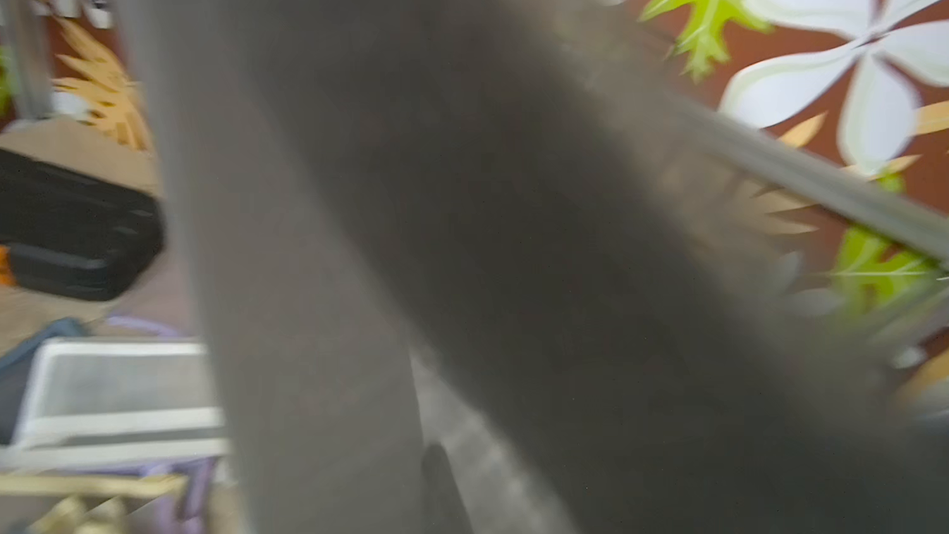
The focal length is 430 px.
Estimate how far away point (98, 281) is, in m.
0.47
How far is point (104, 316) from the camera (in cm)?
48.5
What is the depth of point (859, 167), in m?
0.42
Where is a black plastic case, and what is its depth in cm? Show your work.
Pixel: (64, 232)
Edge pixels: (4, 283), (41, 161)
Span in the image = sqrt((41 - 4)**2 + (283 - 161)**2) = 127 px
Real span ~ 14.6 cm
Distance = focal length * real span / span in the image = 430 * 14.6 / 127 = 49.4 cm
